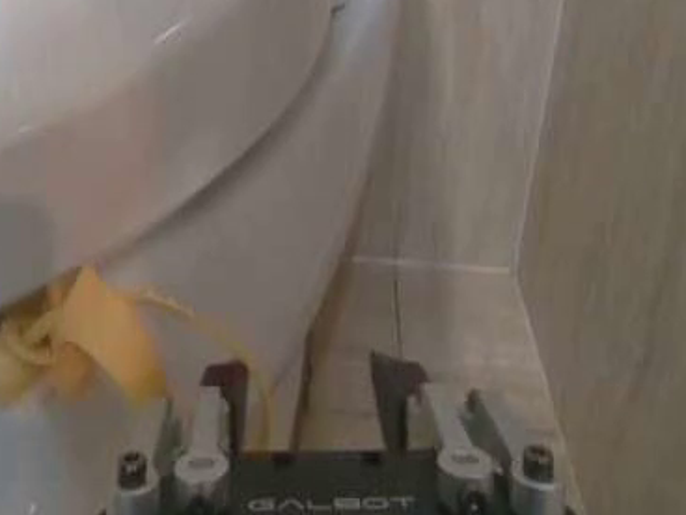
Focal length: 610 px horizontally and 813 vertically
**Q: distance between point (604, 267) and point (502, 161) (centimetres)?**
About 22.3 cm apart.

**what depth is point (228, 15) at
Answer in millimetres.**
208 mm from the camera.

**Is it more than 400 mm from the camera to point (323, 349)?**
Yes.

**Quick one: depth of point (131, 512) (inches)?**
Approximately 4.7 in.

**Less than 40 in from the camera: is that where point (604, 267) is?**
Yes.

